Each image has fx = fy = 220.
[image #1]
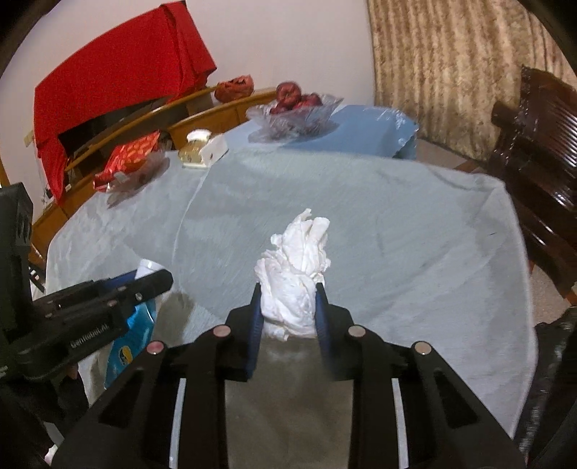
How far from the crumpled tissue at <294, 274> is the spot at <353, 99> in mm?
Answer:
~2286 millimeters
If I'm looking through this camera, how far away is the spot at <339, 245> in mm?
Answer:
~235 millimeters
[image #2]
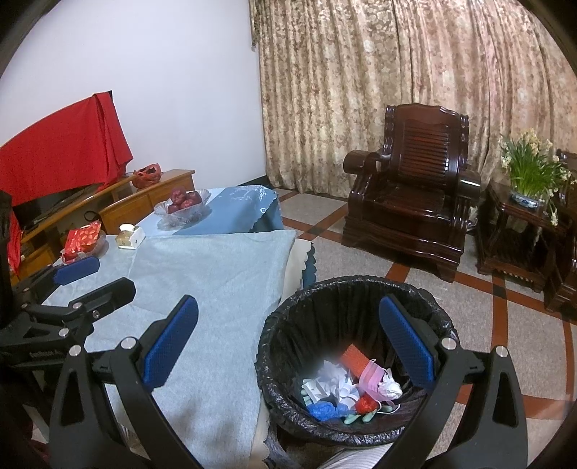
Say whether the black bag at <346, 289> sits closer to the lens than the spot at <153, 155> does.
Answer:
Yep
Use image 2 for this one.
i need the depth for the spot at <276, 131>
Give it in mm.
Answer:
~2394 millimeters
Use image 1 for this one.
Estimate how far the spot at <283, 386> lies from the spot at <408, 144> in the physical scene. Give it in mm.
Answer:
~891 millimeters
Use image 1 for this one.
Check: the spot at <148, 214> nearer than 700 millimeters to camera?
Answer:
Yep
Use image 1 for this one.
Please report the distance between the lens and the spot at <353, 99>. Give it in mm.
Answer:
~1822 millimeters
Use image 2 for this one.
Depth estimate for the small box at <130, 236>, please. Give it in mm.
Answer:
~684 millimeters
